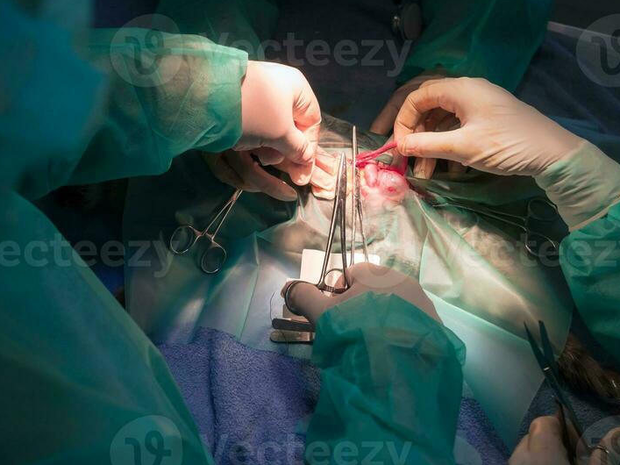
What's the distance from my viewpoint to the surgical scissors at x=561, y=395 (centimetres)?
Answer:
67.0 cm
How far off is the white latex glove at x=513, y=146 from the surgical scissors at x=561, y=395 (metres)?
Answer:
0.188 m
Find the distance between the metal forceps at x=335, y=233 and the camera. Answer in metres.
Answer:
0.765 m
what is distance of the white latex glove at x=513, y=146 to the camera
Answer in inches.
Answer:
28.0 in
